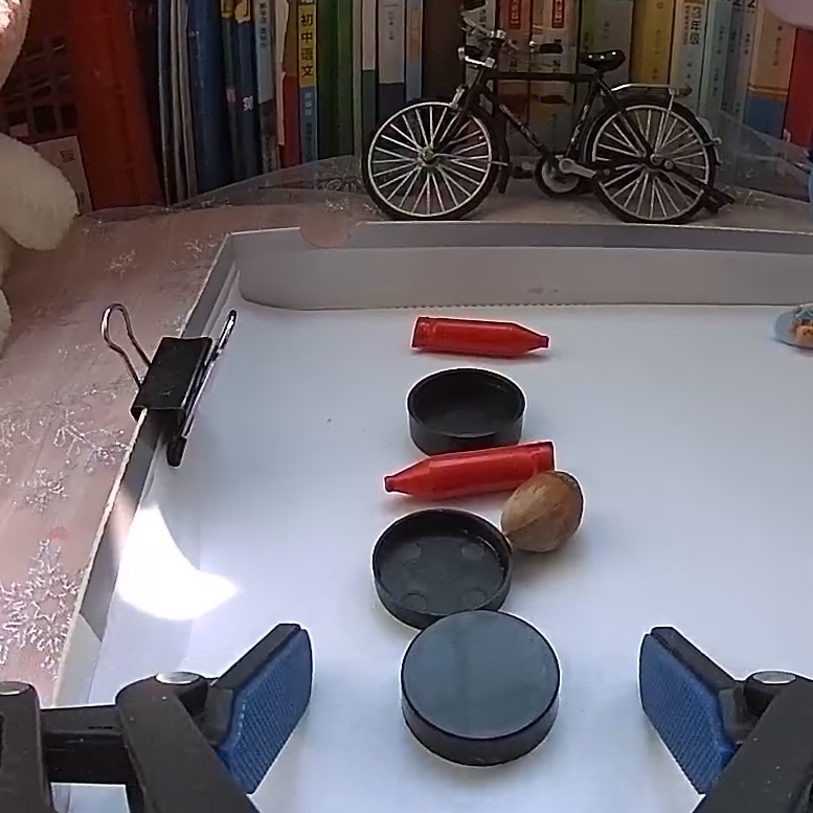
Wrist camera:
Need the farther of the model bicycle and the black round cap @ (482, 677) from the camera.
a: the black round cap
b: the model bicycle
b

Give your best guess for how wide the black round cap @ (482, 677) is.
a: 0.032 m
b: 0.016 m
a

